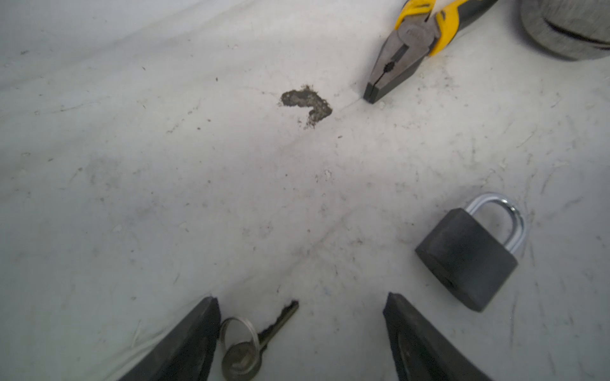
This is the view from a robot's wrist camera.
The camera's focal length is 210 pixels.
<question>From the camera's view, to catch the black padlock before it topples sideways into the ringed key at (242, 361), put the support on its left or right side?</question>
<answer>Left.</answer>
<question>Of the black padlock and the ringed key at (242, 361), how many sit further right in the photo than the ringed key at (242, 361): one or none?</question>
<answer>One.</answer>
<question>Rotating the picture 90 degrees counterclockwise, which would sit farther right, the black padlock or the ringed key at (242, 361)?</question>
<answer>The ringed key.</answer>
